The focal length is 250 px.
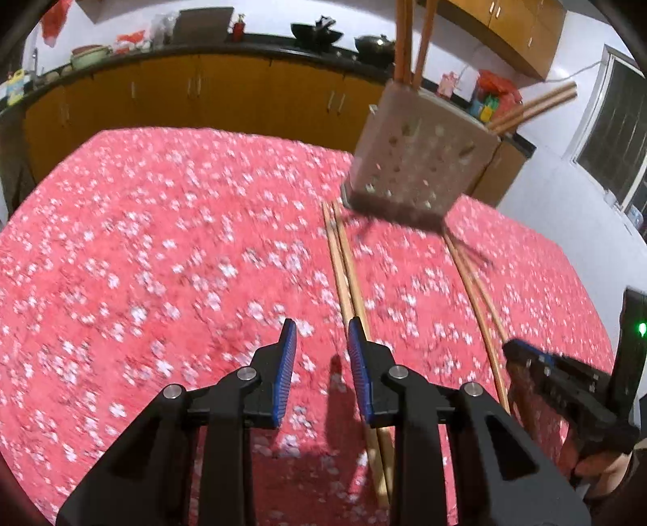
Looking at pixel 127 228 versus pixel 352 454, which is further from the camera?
pixel 127 228

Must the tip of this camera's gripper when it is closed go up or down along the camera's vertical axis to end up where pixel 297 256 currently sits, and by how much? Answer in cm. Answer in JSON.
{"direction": "up", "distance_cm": 4.0}

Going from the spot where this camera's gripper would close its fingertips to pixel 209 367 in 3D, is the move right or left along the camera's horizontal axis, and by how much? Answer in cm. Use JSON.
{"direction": "left", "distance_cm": 6.6}

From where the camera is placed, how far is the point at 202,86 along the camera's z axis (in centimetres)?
94.6

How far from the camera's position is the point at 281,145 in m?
0.336

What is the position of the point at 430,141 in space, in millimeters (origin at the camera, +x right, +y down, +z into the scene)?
(104, -116, 204)

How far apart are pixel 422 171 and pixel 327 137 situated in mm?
1218

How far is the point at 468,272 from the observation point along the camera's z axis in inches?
10.13

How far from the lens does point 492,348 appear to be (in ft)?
0.609

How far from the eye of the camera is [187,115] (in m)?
1.050

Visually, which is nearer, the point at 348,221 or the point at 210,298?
the point at 210,298

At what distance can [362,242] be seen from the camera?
0.779ft

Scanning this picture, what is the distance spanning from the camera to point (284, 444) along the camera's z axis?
0.356 feet

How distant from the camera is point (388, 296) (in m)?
0.200

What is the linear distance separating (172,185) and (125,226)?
7.2 centimetres

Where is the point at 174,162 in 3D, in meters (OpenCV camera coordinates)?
(-0.181, -0.123, 0.249)

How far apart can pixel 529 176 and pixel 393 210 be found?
2.001 metres

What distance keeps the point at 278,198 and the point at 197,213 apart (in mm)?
85

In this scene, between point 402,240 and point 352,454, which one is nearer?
point 352,454

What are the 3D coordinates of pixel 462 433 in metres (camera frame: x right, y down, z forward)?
(0.042, 0.052, 0.054)

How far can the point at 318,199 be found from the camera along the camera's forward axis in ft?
0.876

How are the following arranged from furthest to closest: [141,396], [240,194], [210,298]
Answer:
1. [240,194]
2. [210,298]
3. [141,396]

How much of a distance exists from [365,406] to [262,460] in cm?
8.0

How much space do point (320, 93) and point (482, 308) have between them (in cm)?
127.7

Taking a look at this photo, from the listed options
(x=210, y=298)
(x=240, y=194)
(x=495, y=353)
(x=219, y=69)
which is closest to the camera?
(x=210, y=298)

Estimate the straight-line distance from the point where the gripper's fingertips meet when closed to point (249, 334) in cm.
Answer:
5.0

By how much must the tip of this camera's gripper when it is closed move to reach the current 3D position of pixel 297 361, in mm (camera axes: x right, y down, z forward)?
(-16, 26, 15)
